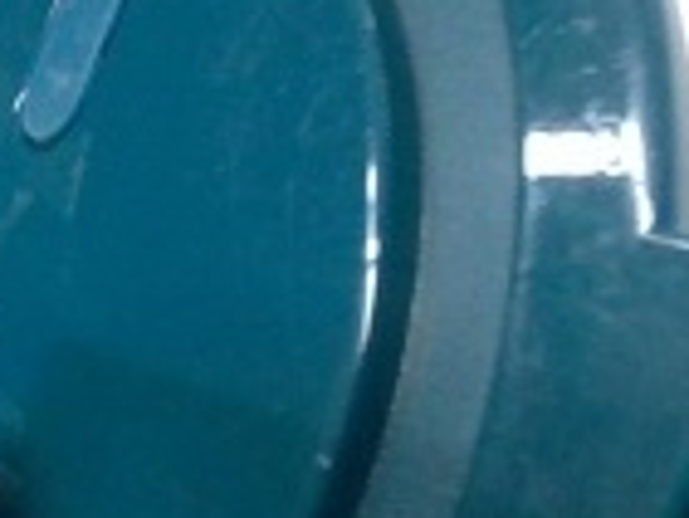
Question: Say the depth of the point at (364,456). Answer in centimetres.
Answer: The point at (364,456) sits 7 cm from the camera.

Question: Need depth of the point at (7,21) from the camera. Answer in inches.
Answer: Relative to the camera, the point at (7,21) sits at a depth of 5 in.

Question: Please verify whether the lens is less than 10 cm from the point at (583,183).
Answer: Yes

